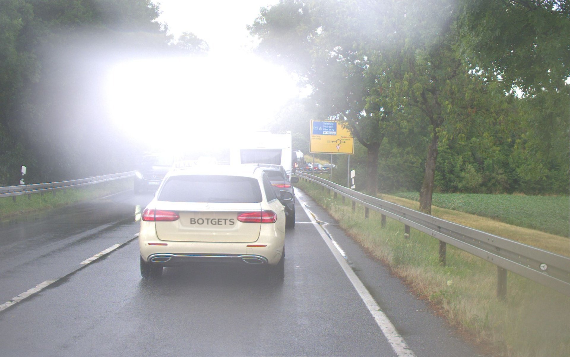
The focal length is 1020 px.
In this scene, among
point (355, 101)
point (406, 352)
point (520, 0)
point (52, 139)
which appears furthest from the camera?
point (355, 101)

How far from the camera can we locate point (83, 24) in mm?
42521

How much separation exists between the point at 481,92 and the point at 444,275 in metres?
25.4

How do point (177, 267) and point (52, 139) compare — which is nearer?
point (177, 267)

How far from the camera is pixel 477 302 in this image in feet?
35.4

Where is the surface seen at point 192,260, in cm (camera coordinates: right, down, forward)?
(-107, 100, 1195)

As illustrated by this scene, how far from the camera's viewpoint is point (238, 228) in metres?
12.0

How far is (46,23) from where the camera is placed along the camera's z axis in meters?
42.1

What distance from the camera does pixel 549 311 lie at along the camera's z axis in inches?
426

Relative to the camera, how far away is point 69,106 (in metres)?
44.7

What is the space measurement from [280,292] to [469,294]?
7.18ft

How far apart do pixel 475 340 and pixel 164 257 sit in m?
4.43

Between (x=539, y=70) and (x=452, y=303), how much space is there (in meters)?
7.22

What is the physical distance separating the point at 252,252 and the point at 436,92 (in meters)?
24.7

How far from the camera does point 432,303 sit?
11.3m

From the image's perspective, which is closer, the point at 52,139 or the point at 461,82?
the point at 461,82

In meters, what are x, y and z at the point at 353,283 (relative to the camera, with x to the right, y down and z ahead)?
(0.91, 1.39, 13.07)

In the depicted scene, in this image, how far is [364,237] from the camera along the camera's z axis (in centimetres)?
2063

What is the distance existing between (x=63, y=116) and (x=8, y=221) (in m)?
19.6

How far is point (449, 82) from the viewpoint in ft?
116

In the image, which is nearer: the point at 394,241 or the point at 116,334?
the point at 116,334

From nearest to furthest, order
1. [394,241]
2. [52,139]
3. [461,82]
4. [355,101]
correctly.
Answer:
[394,241] → [461,82] → [52,139] → [355,101]

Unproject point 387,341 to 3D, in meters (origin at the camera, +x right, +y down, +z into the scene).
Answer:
(0.91, 1.44, 8.87)
